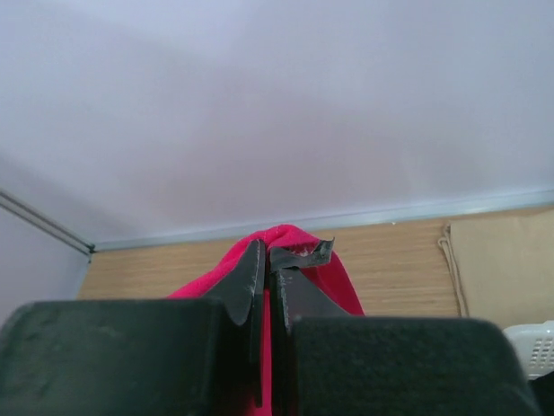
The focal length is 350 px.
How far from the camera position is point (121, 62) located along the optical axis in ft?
1.536

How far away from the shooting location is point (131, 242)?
0.913 metres

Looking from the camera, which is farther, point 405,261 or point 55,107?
point 405,261

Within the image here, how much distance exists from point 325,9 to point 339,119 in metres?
0.165

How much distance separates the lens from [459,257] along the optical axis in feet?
1.867

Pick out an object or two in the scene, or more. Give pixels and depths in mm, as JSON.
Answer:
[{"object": "tan folded cloth", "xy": [503, 257], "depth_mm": 547}]

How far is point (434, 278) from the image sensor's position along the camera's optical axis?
0.593 meters

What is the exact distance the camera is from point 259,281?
0.099 metres

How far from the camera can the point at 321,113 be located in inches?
20.14

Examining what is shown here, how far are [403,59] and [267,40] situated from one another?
0.168m

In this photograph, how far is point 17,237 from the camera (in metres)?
0.814

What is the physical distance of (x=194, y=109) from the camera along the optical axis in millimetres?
525

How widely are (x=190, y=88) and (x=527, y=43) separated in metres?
0.418

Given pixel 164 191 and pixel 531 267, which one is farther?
pixel 164 191

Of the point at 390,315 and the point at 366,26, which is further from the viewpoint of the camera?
the point at 390,315

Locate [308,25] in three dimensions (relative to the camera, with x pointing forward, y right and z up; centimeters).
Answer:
(40.2, 3.6, 21.0)

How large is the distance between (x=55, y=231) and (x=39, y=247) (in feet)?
0.169

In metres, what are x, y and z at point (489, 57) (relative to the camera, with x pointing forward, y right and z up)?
(0.415, 0.253, 0.179)
